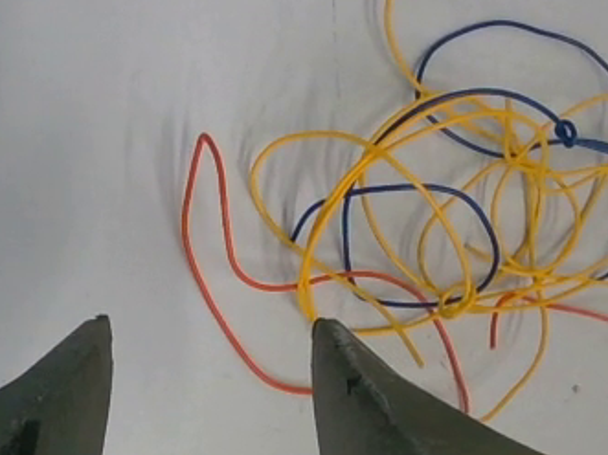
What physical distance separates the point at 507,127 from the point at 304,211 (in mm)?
94

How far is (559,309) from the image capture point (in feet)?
1.016

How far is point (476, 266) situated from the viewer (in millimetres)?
289

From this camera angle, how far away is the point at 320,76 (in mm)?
254

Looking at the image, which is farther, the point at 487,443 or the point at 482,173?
the point at 482,173

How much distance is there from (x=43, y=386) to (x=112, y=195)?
126 millimetres

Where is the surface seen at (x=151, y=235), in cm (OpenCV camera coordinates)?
(-4.9, 0.3, 22.7)

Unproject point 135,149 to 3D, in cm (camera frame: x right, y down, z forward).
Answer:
(-5.4, -2.5, 22.4)

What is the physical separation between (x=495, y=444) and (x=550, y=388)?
23.9 centimetres

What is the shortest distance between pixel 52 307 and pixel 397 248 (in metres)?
0.127

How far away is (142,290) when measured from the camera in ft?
0.741

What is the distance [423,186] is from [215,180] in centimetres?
8.0

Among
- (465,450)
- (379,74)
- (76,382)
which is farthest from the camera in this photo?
(379,74)

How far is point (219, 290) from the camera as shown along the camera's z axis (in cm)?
23.8

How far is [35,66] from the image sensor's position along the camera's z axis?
0.209 m

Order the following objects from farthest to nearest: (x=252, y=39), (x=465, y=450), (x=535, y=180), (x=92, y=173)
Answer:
(x=535, y=180), (x=252, y=39), (x=92, y=173), (x=465, y=450)

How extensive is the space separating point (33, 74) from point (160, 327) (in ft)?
0.289

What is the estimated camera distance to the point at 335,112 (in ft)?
0.844

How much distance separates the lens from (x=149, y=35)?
0.225m

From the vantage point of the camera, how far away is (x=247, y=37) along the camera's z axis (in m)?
0.241

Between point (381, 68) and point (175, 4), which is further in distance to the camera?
point (381, 68)

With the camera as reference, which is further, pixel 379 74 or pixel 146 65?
pixel 379 74

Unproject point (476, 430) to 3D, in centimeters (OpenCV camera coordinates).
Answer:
(2.2, 2.6, 9.2)
